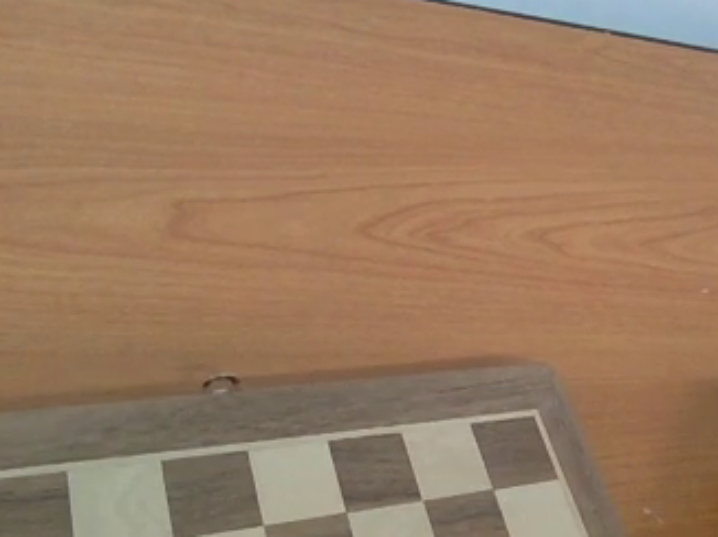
Prompt: Does the point at x=148, y=69 or the point at x=51, y=274 sit farther from the camera?
Response: point at x=148, y=69

Prompt: Estimate the camera's range to the point at x=263, y=436. Use millimeters.
Response: 320

Prompt: Compute the norm of the vector from the point at x=657, y=399 to the point at x=249, y=353. Use millimeters.
Response: 202

